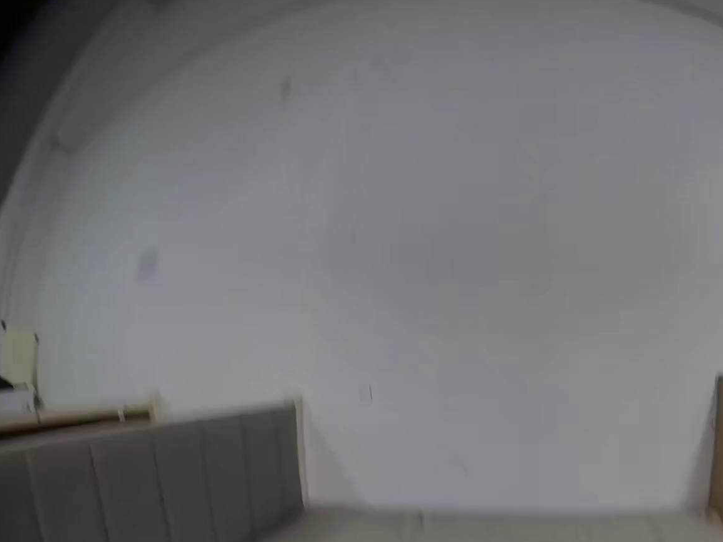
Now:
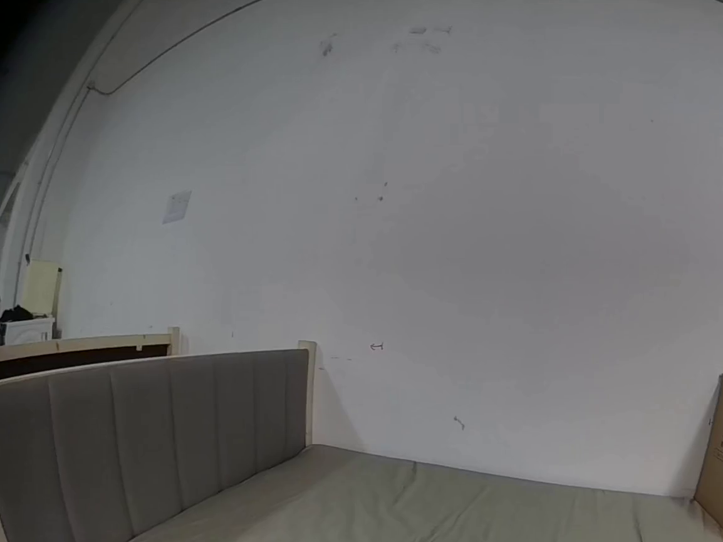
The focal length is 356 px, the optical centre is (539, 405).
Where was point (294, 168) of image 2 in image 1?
[262, 221]
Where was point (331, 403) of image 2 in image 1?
[325, 460]
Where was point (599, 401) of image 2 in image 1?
[600, 423]
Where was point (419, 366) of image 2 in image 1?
[411, 411]
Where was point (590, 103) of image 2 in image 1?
[551, 126]
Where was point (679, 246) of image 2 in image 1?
[657, 257]
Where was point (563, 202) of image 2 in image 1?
[537, 227]
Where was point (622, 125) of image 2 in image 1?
[585, 143]
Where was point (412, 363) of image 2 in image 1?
[404, 408]
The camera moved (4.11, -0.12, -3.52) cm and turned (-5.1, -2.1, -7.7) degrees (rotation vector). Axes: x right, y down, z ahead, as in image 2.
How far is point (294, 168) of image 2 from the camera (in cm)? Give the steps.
Same point in image 1: (262, 221)
Lens distortion: too large to triangulate
Depth: about 102.3 cm
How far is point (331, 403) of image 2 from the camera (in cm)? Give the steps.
Same point in image 1: (325, 460)
Lens distortion: too large to triangulate
Depth: about 118.9 cm
